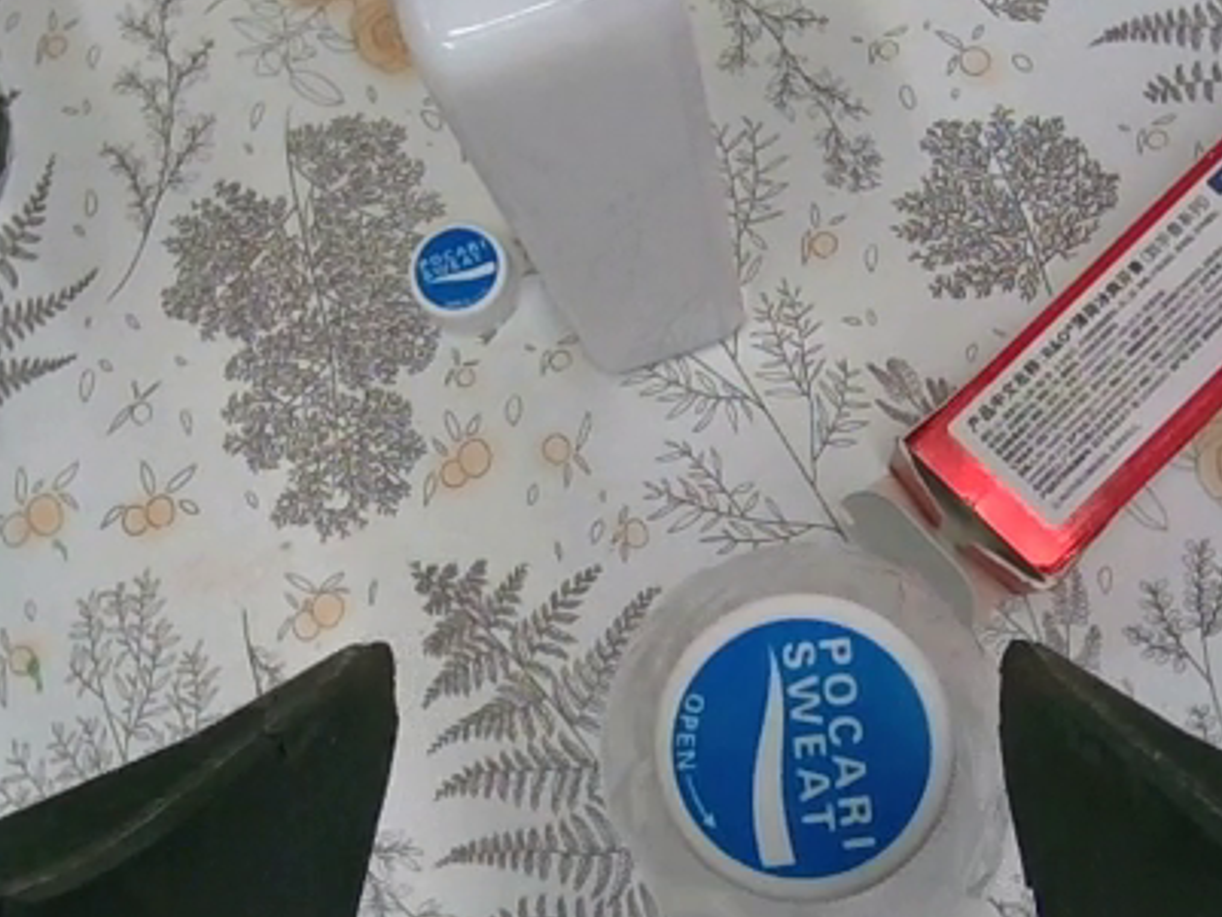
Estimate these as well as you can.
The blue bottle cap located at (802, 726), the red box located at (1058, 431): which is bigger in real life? The red box
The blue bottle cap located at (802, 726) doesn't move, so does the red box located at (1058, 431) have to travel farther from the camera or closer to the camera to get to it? Closer
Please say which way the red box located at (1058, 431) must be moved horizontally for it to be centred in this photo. Left
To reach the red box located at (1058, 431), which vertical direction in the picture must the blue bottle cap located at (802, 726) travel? Up
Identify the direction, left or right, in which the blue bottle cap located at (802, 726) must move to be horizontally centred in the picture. Left
